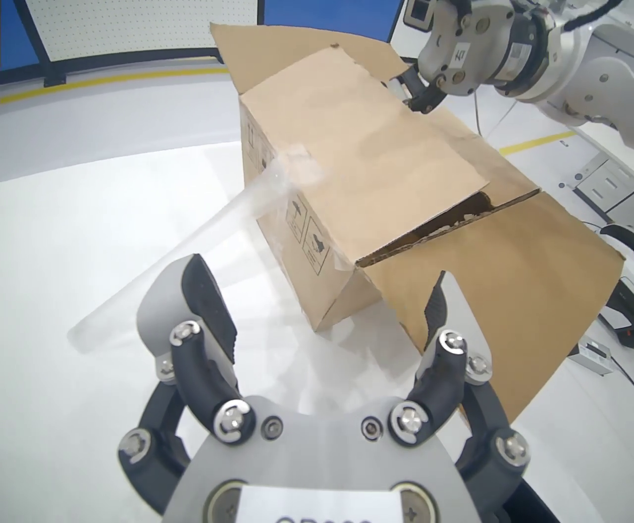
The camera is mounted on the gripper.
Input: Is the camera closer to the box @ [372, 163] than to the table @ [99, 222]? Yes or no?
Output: yes
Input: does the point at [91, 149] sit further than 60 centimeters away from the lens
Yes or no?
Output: yes
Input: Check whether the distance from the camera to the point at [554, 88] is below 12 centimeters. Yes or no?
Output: no
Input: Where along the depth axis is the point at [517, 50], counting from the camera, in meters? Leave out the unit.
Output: 0.168
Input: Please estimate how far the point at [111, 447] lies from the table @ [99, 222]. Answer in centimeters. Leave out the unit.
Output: 27.9
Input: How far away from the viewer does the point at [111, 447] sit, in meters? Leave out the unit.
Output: 0.199
